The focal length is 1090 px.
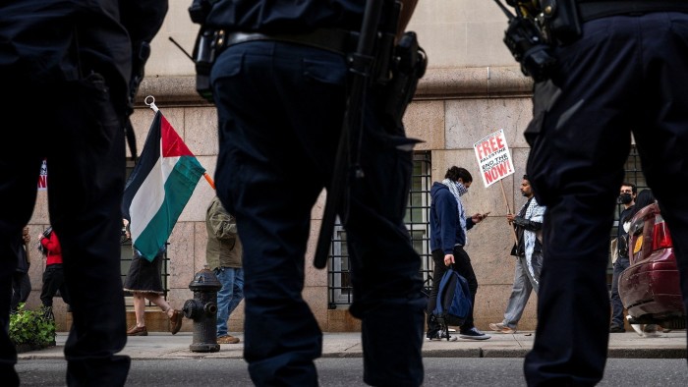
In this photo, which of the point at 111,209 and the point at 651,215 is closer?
the point at 111,209

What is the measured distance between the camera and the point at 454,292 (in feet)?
36.4

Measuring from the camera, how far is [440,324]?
38.1 feet

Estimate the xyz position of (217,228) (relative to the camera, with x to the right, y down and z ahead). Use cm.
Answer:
(-140, 39, 1203)

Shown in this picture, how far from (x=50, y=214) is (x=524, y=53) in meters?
1.63

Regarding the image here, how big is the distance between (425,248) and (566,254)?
11.8 metres

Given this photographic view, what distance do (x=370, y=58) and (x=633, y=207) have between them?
10.3 metres

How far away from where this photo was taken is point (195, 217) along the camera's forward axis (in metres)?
14.8

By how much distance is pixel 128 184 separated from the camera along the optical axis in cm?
1120

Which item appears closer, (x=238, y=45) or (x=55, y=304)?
(x=238, y=45)

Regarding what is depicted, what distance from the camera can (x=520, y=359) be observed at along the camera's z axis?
934 centimetres

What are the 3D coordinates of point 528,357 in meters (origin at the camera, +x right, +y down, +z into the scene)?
(0.55, 0.49, 3.27)

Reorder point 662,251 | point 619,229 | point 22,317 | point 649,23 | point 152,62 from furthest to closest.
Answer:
point 152,62, point 619,229, point 22,317, point 662,251, point 649,23

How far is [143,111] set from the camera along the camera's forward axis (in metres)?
15.2

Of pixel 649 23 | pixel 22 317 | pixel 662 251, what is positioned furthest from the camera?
pixel 22 317

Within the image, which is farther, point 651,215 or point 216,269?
point 216,269

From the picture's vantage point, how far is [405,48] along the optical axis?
3377 mm

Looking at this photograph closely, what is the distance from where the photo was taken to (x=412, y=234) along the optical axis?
594 inches

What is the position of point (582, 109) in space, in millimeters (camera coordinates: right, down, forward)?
(717, -253, 3266)

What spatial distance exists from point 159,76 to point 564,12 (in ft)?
40.9

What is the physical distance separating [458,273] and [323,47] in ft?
29.3

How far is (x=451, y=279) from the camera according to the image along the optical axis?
11.2 m

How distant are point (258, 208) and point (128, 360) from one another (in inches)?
31.9
